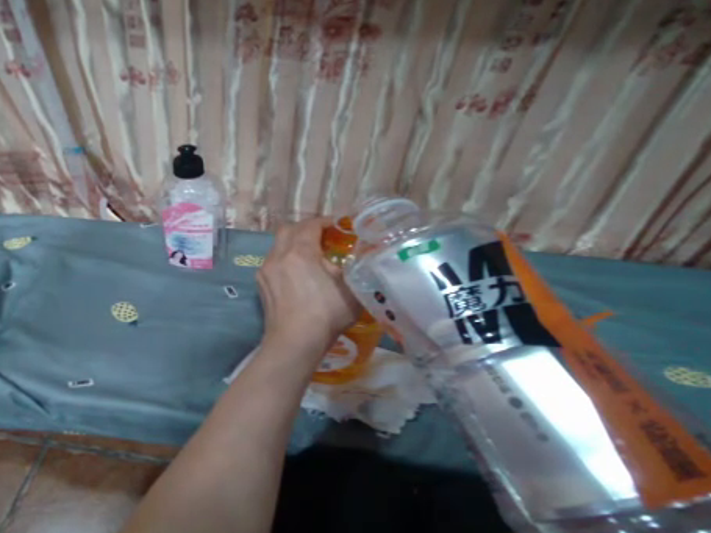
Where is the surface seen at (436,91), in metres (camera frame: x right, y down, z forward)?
(0.113, -0.358, 0.852)

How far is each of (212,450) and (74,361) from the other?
0.27 meters

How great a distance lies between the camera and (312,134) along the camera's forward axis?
2.956 feet

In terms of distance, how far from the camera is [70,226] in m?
0.60

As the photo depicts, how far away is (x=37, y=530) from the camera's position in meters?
0.64

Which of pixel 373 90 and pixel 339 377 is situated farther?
pixel 373 90

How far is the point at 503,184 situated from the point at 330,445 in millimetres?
757

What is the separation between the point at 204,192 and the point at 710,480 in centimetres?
44.8

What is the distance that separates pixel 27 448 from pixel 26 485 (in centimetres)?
8.1

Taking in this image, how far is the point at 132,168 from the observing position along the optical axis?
3.006 feet

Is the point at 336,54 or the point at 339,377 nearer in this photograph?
the point at 339,377

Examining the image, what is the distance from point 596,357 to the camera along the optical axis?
0.23 m

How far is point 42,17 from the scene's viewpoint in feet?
2.31

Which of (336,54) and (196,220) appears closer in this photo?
(196,220)

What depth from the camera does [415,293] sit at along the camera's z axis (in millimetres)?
256

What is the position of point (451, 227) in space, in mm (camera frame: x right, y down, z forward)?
(43, -25, 270)

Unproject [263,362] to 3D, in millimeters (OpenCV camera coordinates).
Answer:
(-56, 78, 305)

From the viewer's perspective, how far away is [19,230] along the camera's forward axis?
585mm

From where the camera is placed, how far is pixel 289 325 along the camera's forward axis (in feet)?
1.06

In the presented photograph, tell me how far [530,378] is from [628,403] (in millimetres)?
30

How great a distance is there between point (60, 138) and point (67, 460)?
0.82m
